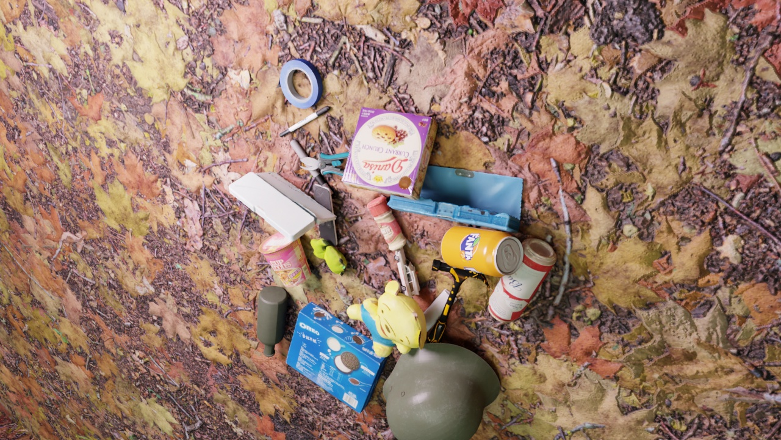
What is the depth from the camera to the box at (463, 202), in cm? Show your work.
Edges: (389, 196), (519, 221)
Physical size across the line of sight ≈ 24.1 cm
Apparent size = √((519 - 389)² + (221 - 196)²) = 132 px
Focal length ≈ 560 px
Distance = focal length · physical size / apparent size = 560 · 24.1 / 132 = 102.2 cm
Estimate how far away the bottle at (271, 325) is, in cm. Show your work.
Edges: (275, 286), (266, 356)
Physical size across the line of sight ≈ 18.0 cm
Apparent size = √((275 - 266)² + (356 - 286)²) = 71 px
Distance = focal length · physical size / apparent size = 560 · 18.0 / 71 = 142.0 cm
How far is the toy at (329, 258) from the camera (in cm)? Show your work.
Edges: (312, 239), (344, 270)
Physical size across the line of sight ≈ 10.0 cm
Apparent size = √((344 - 312)² + (270 - 239)²) = 45 px
Distance = focal length · physical size / apparent size = 560 · 10.0 / 45 = 124.4 cm
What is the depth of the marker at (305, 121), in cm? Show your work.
Edges: (280, 136), (330, 106)
Physical size across the line of sight ≈ 11.8 cm
Apparent size = √((330 - 280)² + (136 - 106)²) = 58 px
Distance = focal length · physical size / apparent size = 560 · 11.8 / 58 = 113.9 cm
